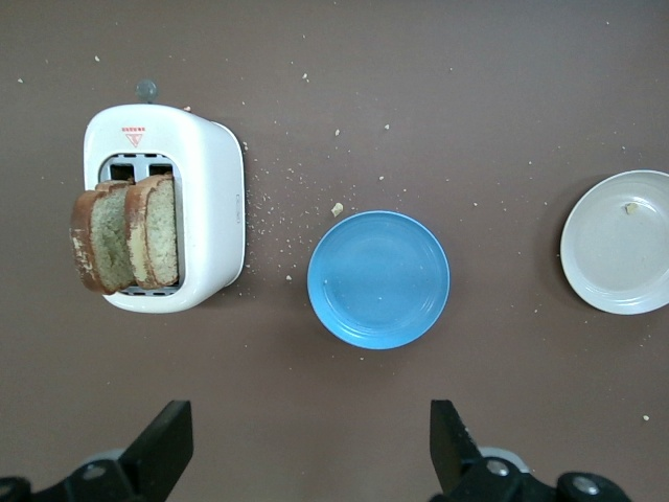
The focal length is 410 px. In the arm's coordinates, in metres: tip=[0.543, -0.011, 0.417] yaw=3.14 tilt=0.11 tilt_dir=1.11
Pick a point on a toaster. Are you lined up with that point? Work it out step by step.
Toaster: pixel (136, 141)
Spot straight below the gripper: (345, 244)
Error right in the picture ~ -0.205 m
Error up in the picture ~ 0.133 m
Picture right, in the arm's axes = (cos(yaw), sin(yaw)) = (cos(3.14), sin(3.14)) = (-1.000, 0.002)
Picture up, in the arm's axes = (-sin(yaw), cos(yaw)) = (-0.002, -1.000)
Move = error right * picture right + error up * picture up = -0.205 * (-1.000, 0.002) + 0.133 * (-0.002, -1.000) = (0.205, -0.133) m
New position = tip + move = (0.543, -0.011) + (0.205, -0.133) = (0.748, -0.144) m
Distance to move = sqrt(0.205**2 + (-0.133)**2) = 0.244 m
Lined up (within 0.02 m)? 0.244 >= 0.02, so no
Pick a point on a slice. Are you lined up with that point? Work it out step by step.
Slice: pixel (150, 199)
Spot straight below the gripper: (345, 244)
Error right in the picture ~ -0.169 m
Error up in the picture ~ 0.077 m
Picture right, in the arm's axes = (cos(yaw), sin(yaw)) = (cos(3.14), sin(3.14)) = (-1.000, 0.002)
Picture up, in the arm's axes = (-sin(yaw), cos(yaw)) = (-0.002, -1.000)
Move = error right * picture right + error up * picture up = -0.169 * (-1.000, 0.002) + 0.077 * (-0.002, -1.000) = (0.169, -0.077) m
New position = tip + move = (0.543, -0.011) + (0.169, -0.077) = (0.712, -0.088) m
Distance to move = sqrt(0.169**2 + (-0.077)**2) = 0.186 m
Lined up (within 0.02 m)? 0.186 >= 0.02, so no
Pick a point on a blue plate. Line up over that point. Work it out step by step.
Blue plate: pixel (379, 276)
Spot straight below the gripper: (345, 244)
Error right in the picture ~ 0.049 m
Error up in the picture ~ -0.048 m
Picture right, in the arm's axes = (cos(yaw), sin(yaw)) = (cos(3.14), sin(3.14)) = (-1.000, 0.002)
Picture up, in the arm's axes = (-sin(yaw), cos(yaw)) = (-0.002, -1.000)
Move = error right * picture right + error up * picture up = 0.049 * (-1.000, 0.002) + (-0.048) * (-0.002, -1.000) = (-0.049, 0.048) m
New position = tip + move = (0.543, -0.011) + (-0.049, 0.048) = (0.494, 0.037) m
Distance to move = sqrt((-0.049)**2 + 0.048**2) = 0.069 m
Lined up before the move (within 0.02 m)? 0.069 >= 0.02, so no
